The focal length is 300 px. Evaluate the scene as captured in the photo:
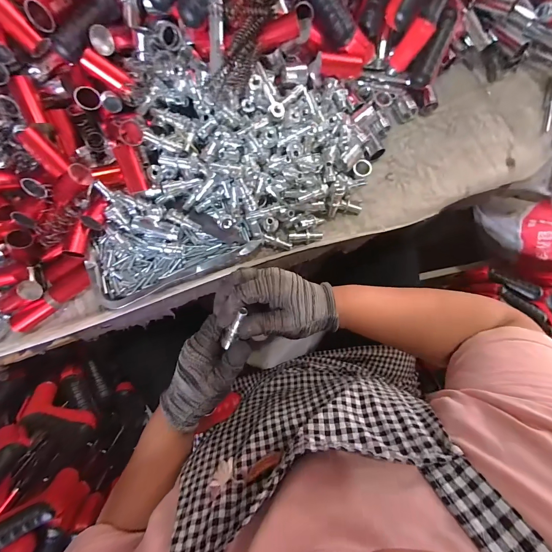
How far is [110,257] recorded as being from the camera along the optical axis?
0.45m

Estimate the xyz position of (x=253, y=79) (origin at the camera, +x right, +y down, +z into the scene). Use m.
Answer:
(-0.029, -0.255, 0.385)

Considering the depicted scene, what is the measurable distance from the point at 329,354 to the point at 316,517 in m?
0.38

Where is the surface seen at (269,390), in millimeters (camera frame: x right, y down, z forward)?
(-8, 155, 401)

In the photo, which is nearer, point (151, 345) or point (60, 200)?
point (60, 200)

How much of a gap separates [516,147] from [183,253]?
571 mm

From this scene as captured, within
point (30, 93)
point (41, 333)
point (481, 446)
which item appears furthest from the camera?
point (41, 333)

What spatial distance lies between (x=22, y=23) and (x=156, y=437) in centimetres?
51.0

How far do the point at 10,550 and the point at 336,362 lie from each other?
0.53 meters

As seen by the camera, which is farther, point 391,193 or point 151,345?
point 151,345

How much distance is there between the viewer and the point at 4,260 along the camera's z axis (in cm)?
43.2

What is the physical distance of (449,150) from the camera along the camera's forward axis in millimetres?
497

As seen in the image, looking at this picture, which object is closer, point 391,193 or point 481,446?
point 481,446

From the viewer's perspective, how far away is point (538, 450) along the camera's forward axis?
17.8 centimetres

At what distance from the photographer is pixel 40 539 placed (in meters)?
0.41

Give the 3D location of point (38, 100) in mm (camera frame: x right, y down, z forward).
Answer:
(-313, -231, 391)

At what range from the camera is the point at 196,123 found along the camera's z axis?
42.2cm

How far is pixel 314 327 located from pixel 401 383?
337 millimetres

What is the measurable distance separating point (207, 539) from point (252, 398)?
17.5cm

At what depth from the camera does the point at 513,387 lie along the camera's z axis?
0.766ft

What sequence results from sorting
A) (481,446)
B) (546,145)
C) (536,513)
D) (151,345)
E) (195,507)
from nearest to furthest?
(536,513) < (481,446) < (195,507) < (546,145) < (151,345)

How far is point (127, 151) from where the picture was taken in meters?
0.40

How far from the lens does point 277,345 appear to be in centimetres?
103.2
